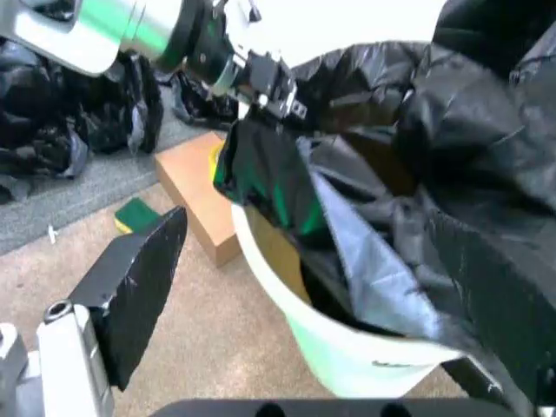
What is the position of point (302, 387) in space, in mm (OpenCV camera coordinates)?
(55, 244, 509)

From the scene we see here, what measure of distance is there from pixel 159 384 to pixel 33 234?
0.386 m

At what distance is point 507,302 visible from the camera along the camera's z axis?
0.080 m

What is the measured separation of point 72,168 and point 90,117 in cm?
12.0

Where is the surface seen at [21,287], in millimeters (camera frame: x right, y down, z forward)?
(-478, 112, 531)

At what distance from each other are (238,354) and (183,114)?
62.2 cm

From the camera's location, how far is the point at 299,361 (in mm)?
536

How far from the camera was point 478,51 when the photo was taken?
338 millimetres

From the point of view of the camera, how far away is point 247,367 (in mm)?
516

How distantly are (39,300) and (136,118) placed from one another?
358 mm

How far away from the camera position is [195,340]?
52.9 cm

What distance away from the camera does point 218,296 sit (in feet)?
1.946

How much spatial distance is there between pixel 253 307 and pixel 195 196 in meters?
0.239

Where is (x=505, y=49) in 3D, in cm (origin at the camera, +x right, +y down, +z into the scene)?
(26.9, -13.8, 31.9)

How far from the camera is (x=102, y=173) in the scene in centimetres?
72.9

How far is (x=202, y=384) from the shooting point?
1.590ft

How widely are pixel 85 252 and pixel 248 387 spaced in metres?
0.404

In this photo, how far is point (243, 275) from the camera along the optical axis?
2.097 feet
